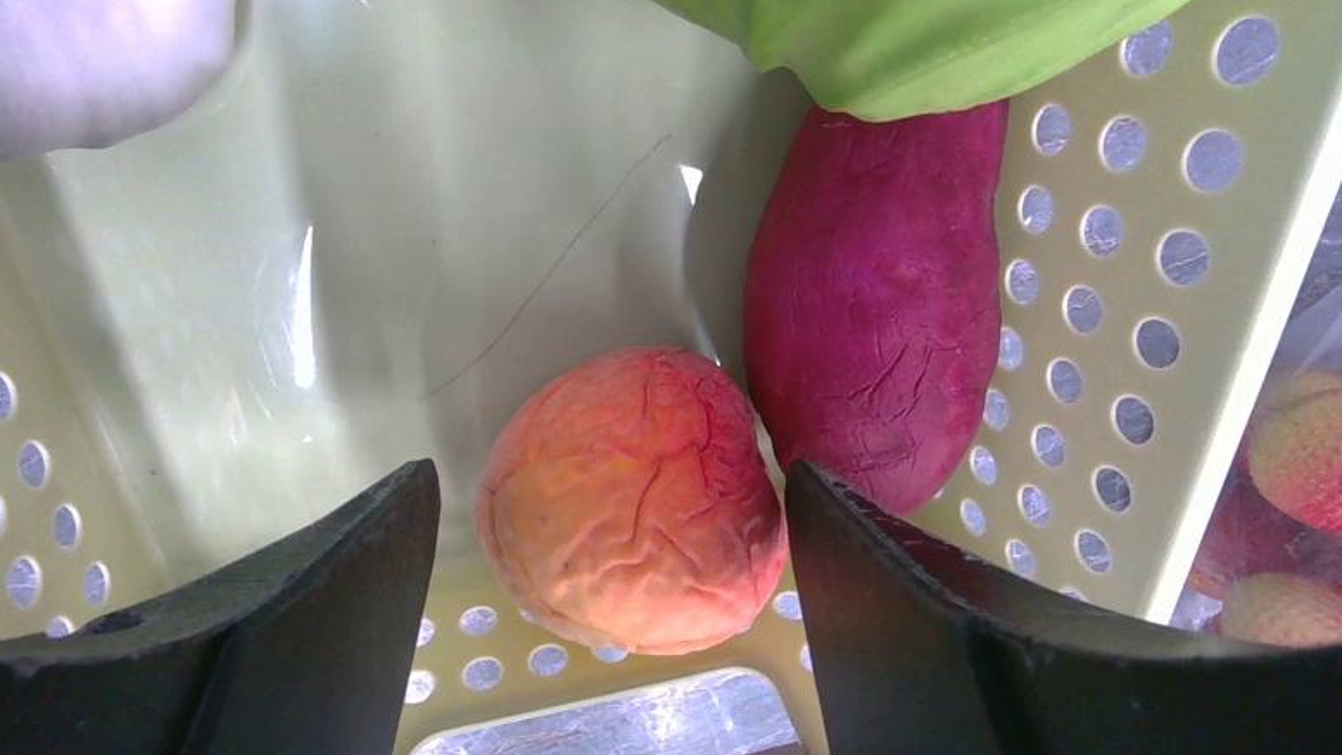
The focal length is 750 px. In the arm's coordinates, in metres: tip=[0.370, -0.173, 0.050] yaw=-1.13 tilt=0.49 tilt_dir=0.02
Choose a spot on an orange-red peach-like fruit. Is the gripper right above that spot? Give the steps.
Orange-red peach-like fruit: pixel (633, 534)
Going straight down, the gripper lands at: (611, 473)
Error right in the picture: about 0.000 m
Error up in the picture: about 0.000 m
Picture right, in the arm's axes = (cos(yaw), sin(yaw)) = (cos(-1.13), sin(-1.13)) = (0.427, -0.904)
Picture up, in the arm's axes = (-sin(yaw), cos(yaw)) = (0.904, 0.427)
Move = error right * picture right + error up * picture up = 0.000 * (0.427, -0.904) + 0.000 * (0.904, 0.427) = (0.000, 0.000) m
New position = tip + move = (0.370, -0.173) + (0.000, 0.000) = (0.370, -0.173) m
Distance to move = sqrt(0.000^2 + 0.000^2) = 0.000 m
Lined up (within 0.02 m)? 0.000 < 0.02, so yes
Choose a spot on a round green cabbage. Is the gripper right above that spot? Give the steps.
Round green cabbage: pixel (907, 40)
Going straight down, the gripper lands at: (611, 473)
Error right in the picture: about 0.024 m
Error up in the picture: about 0.079 m
Picture right, in the arm's axes = (cos(yaw), sin(yaw)) = (cos(-1.13), sin(-1.13)) = (0.427, -0.904)
Picture up, in the arm's axes = (-sin(yaw), cos(yaw)) = (0.904, 0.427)
Move = error right * picture right + error up * picture up = 0.024 * (0.427, -0.904) + 0.079 * (0.904, 0.427) = (0.082, 0.012) m
New position = tip + move = (0.370, -0.173) + (0.082, 0.012) = (0.452, -0.161) m
Distance to move = sqrt(0.082^2 + 0.012^2) = 0.083 m
Lined up (within 0.02 m)? 0.083 >= 0.02, so no
